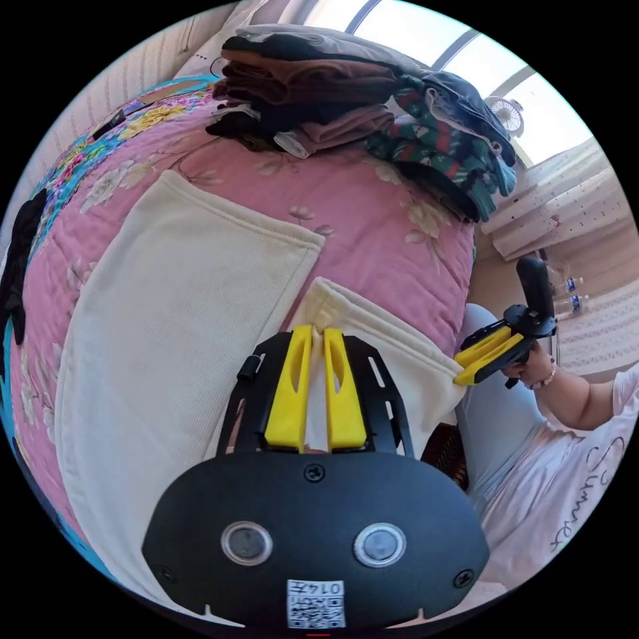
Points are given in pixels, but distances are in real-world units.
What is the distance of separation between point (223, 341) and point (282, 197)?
0.207 metres

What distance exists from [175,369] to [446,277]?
425 mm

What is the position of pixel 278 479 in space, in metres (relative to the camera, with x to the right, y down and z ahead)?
(-0.013, 0.045, 0.043)

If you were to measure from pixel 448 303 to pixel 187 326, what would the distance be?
1.257 ft

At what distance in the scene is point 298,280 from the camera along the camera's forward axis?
0.202 metres

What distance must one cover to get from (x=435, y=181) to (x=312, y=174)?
27.4 cm

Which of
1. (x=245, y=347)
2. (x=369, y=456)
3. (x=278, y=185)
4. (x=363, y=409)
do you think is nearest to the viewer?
(x=369, y=456)

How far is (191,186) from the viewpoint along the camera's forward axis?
6.99 inches

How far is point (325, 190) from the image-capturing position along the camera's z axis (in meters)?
0.245

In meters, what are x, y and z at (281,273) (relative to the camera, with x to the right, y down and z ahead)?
(-0.045, -0.059, 0.199)

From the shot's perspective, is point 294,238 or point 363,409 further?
point 294,238

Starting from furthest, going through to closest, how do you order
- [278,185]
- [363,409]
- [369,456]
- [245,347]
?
[278,185]
[245,347]
[363,409]
[369,456]

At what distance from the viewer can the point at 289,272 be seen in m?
0.202

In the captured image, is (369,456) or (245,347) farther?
(245,347)

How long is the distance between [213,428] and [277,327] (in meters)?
0.118

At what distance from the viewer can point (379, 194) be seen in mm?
279

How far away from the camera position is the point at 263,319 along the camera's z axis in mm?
186

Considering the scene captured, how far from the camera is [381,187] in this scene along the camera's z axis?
285 mm

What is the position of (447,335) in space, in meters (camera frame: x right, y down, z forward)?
(0.211, 0.014, 0.273)

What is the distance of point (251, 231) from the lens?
20.1 centimetres

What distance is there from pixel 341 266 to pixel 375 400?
0.597ft

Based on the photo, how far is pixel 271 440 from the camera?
0.195 feet
